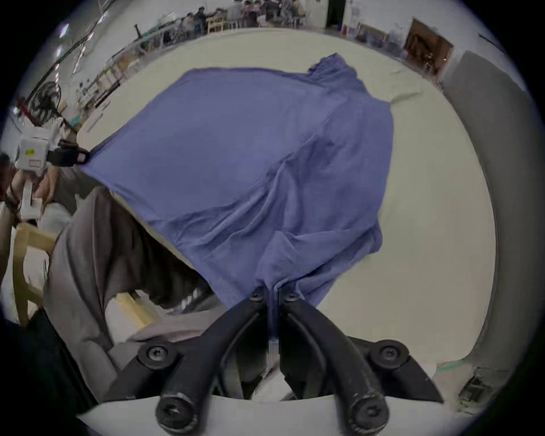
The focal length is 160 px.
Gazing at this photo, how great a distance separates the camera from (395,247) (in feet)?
2.51

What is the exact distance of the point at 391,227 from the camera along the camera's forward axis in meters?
0.80

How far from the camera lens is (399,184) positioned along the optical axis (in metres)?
0.82
